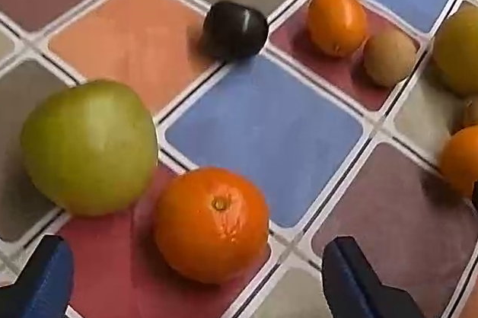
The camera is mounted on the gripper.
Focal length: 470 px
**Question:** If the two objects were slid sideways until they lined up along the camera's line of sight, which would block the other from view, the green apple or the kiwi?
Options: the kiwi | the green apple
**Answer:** the green apple

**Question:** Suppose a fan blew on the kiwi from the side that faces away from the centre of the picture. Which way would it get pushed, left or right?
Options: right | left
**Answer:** left

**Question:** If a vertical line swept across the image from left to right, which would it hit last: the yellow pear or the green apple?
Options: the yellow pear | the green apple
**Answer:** the yellow pear

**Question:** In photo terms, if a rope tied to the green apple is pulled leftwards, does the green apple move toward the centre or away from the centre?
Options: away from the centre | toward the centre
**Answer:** away from the centre

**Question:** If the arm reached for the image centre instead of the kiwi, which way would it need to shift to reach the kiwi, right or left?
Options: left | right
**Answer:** right

